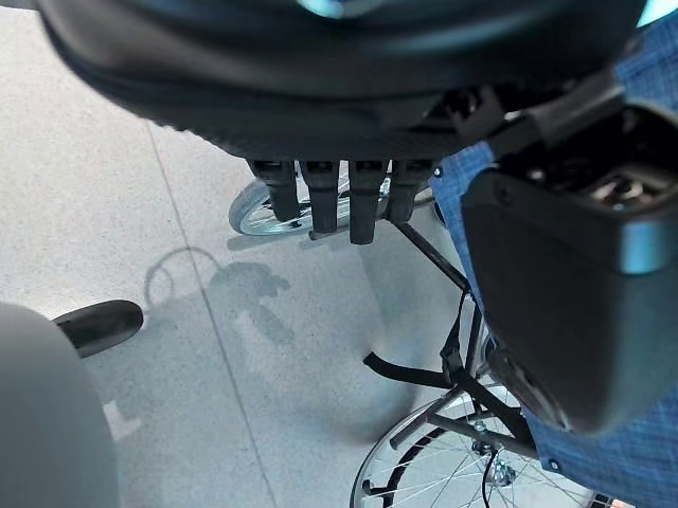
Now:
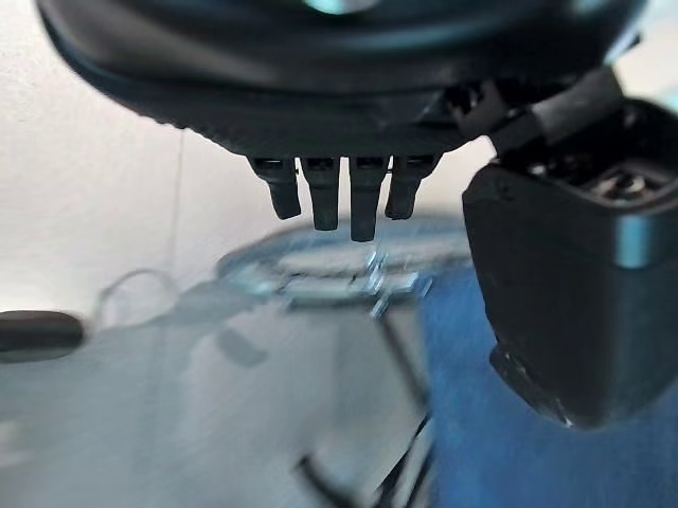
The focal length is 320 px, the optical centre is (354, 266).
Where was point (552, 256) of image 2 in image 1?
on the gripper
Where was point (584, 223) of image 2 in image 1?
on the gripper
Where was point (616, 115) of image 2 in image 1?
on the gripper
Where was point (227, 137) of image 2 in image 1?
on the gripper
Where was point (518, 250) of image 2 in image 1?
on the gripper
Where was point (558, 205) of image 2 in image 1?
on the gripper
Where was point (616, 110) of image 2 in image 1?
on the gripper
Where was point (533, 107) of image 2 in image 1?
on the gripper
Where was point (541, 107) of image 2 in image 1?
on the gripper
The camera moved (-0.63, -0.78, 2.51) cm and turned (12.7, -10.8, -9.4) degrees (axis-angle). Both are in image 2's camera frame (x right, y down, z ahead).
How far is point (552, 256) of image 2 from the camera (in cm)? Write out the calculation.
Match in image 1: it moves with the camera, so can't triangulate
Estimated depth ≈ 5.5 cm
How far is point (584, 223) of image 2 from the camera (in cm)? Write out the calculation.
Match in image 1: it moves with the camera, so can't triangulate
Estimated depth ≈ 4.7 cm
